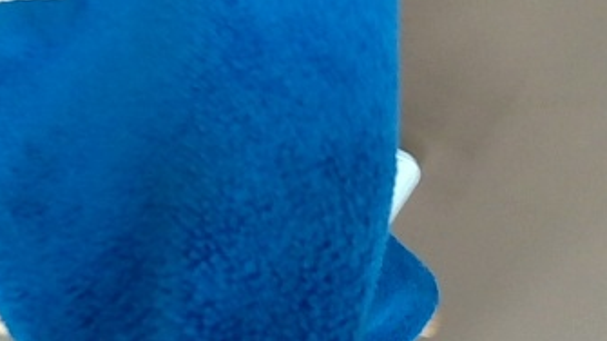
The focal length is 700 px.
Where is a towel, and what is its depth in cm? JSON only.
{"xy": [176, 200], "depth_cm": 13.5}
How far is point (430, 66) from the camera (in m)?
0.353
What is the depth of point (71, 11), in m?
0.154
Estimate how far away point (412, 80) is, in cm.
35.7
